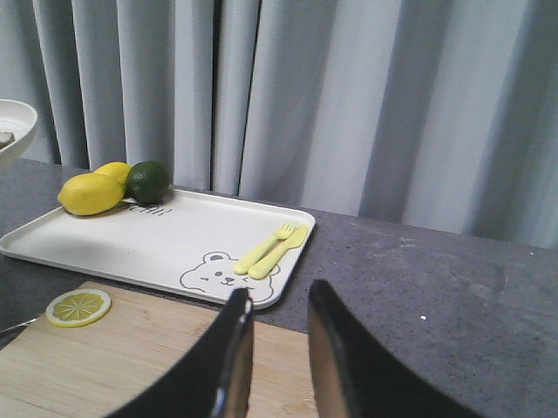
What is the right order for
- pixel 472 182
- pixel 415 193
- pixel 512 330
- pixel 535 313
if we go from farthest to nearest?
1. pixel 415 193
2. pixel 472 182
3. pixel 535 313
4. pixel 512 330

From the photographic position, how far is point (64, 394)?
13.29 inches

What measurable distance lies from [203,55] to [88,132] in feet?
0.984

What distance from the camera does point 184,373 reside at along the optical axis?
0.074 m

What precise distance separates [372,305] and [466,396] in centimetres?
13.8

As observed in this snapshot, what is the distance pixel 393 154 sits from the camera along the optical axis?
71.3 cm

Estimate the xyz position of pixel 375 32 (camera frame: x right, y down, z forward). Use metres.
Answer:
(0.146, -0.245, 0.635)

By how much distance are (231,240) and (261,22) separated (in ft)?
1.113

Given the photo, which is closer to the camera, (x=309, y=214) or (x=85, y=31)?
(x=309, y=214)

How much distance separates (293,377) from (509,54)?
0.520 m

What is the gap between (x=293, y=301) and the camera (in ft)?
1.615

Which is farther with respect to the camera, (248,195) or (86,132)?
(86,132)

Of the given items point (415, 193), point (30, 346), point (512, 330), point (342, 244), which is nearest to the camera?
point (30, 346)

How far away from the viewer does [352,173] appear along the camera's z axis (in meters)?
0.724

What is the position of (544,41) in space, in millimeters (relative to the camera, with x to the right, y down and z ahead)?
(371, -218, 598)

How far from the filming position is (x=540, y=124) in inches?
25.41

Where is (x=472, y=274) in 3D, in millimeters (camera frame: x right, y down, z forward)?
(260, 100, 571)

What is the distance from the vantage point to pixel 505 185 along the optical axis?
0.682 metres

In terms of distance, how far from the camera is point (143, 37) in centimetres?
73.7

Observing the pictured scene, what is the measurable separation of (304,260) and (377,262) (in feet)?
0.331

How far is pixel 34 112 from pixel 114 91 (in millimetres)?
399

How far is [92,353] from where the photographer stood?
37.8cm

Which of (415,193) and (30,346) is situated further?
(415,193)
